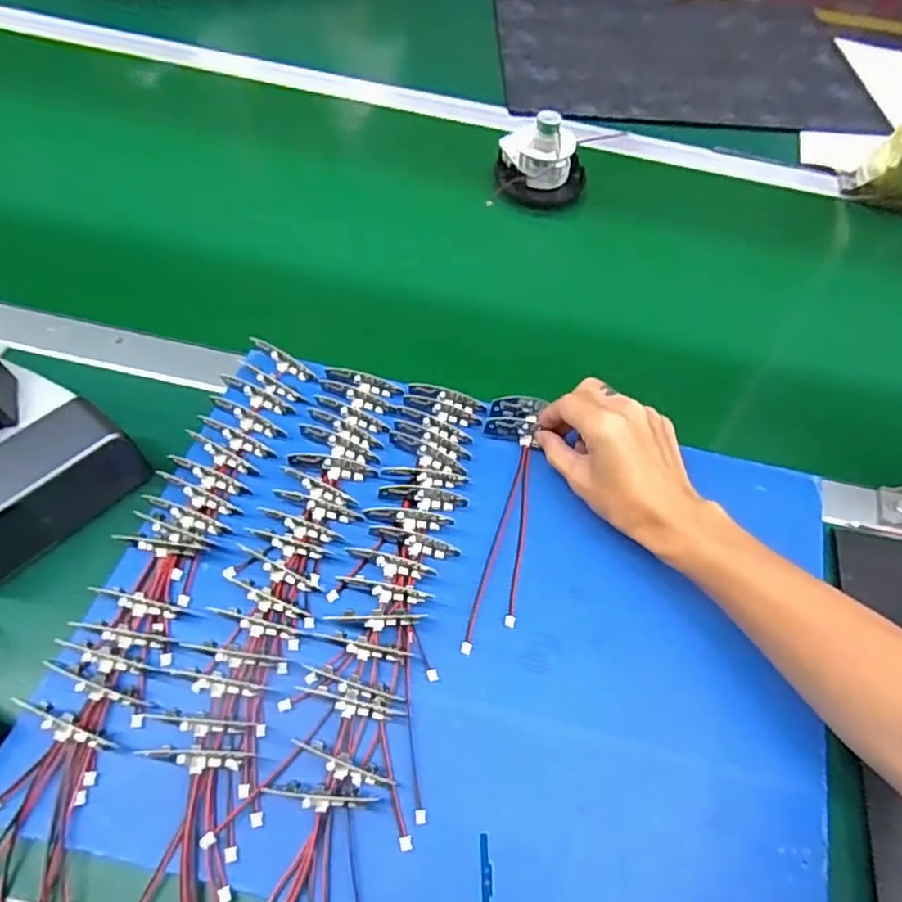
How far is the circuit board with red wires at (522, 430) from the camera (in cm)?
43.8
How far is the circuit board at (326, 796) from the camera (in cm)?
33.6
